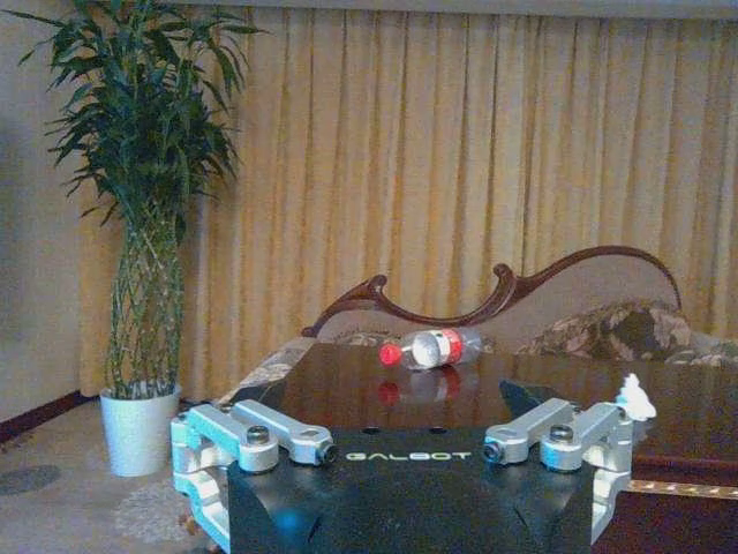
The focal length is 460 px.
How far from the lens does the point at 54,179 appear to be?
2443 mm

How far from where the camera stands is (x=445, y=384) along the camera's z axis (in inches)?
26.58

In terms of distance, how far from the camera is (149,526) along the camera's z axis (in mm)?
1606

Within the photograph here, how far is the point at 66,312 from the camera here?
258.1cm

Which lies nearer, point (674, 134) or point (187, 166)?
point (187, 166)

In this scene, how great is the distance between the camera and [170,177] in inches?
75.97

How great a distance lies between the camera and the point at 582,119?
2542 mm

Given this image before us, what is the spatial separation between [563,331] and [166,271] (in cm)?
169.6

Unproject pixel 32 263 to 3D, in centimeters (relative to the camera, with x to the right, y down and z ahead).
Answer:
(-176.5, -10.0, 234.1)

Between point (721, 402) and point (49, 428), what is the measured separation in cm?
283.6

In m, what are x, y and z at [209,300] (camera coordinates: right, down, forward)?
(-0.950, 0.103, 2.651)

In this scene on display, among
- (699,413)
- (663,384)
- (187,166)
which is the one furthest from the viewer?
(187,166)

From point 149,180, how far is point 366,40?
1.446 m

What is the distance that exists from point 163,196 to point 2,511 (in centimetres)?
133.3

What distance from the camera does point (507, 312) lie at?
206.9 centimetres

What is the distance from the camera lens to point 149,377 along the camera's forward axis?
2.076 meters

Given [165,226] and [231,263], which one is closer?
[165,226]

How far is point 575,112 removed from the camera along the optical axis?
8.346 ft

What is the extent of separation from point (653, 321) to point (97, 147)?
241.9cm

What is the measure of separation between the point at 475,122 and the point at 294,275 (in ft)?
4.385

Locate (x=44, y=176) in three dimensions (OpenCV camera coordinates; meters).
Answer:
(-1.735, -0.567, 2.382)

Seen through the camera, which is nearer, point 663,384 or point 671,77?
point 663,384

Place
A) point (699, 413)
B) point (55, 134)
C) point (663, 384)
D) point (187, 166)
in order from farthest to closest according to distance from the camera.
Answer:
point (55, 134)
point (187, 166)
point (663, 384)
point (699, 413)
